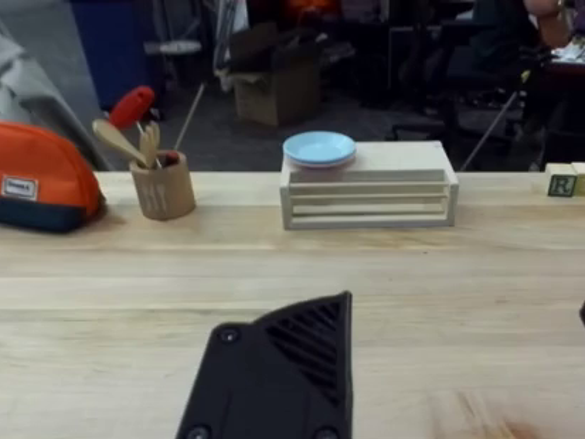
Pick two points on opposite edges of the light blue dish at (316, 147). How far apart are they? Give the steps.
Real size ≈ 7.8 cm
Opposite edges: (284, 147), (354, 147)
Size in pixels = 354 - 284 = 70 px
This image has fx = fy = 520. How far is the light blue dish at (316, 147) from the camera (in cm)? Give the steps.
Distance = focal length * real size / size in pixels = 520 * 7.8 / 70 = 57.9 cm
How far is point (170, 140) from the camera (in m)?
3.167
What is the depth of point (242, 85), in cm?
330.2
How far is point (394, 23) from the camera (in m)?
3.416
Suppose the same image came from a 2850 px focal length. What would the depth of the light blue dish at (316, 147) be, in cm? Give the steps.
Distance = focal length * real size / size in pixels = 2850 * 7.8 / 70 = 317.6 cm
